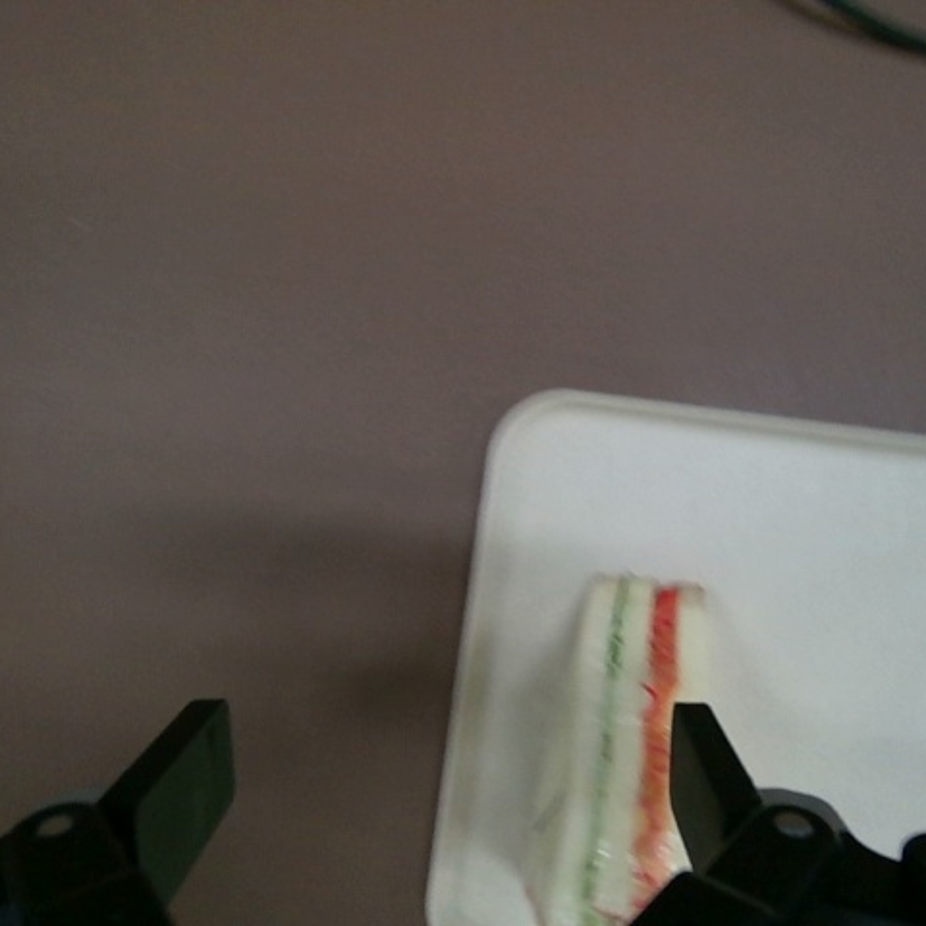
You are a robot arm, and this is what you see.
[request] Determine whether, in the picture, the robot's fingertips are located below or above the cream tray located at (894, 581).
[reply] Below.
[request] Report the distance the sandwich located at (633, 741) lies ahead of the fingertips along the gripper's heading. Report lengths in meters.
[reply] Approximately 0.102 meters.
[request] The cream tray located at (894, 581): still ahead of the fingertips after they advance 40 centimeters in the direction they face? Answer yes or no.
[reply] No.
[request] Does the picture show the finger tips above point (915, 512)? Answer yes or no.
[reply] No.
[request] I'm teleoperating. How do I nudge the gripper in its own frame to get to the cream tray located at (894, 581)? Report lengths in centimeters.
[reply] Right 17.9 centimeters, then down 2.1 centimeters, then forward 15.7 centimeters.
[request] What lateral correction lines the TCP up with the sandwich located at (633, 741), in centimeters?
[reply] Right 5.7 centimeters.
